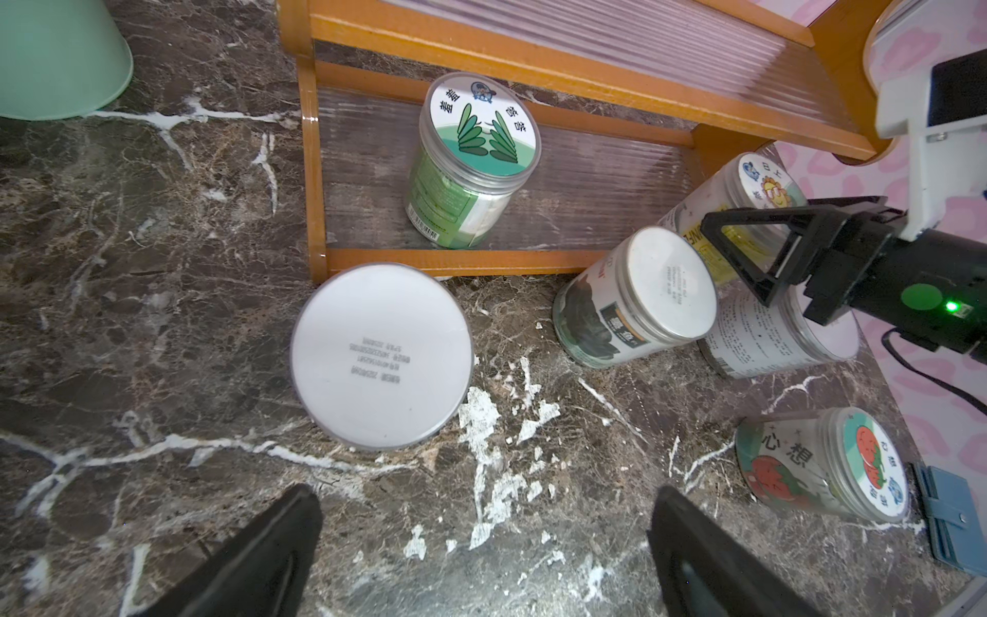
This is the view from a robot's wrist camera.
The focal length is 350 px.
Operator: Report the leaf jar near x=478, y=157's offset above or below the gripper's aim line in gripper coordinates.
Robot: Up 0.069 metres.
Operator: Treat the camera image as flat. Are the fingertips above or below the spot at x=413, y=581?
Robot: Above.
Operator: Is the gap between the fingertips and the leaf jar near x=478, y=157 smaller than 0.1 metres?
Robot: No.
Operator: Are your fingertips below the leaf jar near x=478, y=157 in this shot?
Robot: Yes.
